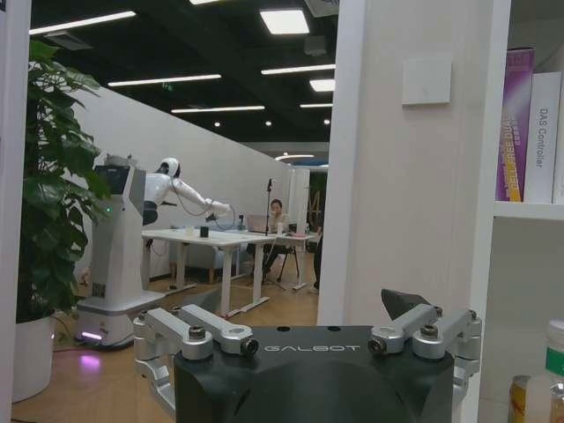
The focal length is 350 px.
<question>How far does the surface at (13,198) lie from the point of view of this shot in meters?</question>
<answer>Approx. 1.22 m.</answer>
<question>How far does the surface at (198,175) lie from the point of view of this shot in meters?</question>
<answer>Approx. 5.14 m.</answer>
<question>How far does the surface at (131,305) lie from the point of view of this shot in meters?</question>
<answer>Approx. 2.47 m.</answer>
<question>How far does the surface at (54,277) lie from the point of view of this shot in meters?</question>
<answer>Approx. 1.77 m.</answer>
